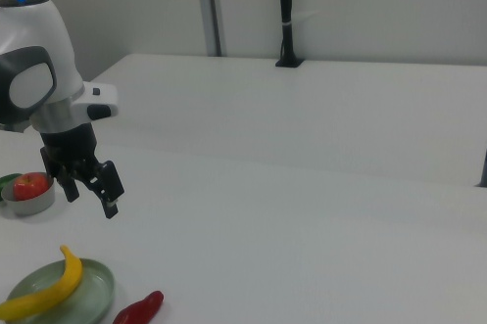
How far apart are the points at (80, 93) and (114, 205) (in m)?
0.188
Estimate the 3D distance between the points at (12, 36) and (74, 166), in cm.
23.8
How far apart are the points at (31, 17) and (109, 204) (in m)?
0.304
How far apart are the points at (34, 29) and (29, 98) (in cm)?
8.8
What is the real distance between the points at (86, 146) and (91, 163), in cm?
3.1
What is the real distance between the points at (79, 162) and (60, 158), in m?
0.032
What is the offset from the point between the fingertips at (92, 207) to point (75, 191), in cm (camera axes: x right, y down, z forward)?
-3.2, -2.5, 2.1
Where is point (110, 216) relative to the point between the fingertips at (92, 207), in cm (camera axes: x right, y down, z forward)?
3.4, 1.4, -3.3
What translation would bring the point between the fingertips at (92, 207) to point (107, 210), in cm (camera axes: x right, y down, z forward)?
3.1, 0.5, -4.2
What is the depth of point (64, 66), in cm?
79.3
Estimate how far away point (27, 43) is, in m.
0.739
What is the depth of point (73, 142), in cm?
85.5
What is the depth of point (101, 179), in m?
0.876
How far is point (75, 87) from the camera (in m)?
0.821
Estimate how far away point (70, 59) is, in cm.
80.1
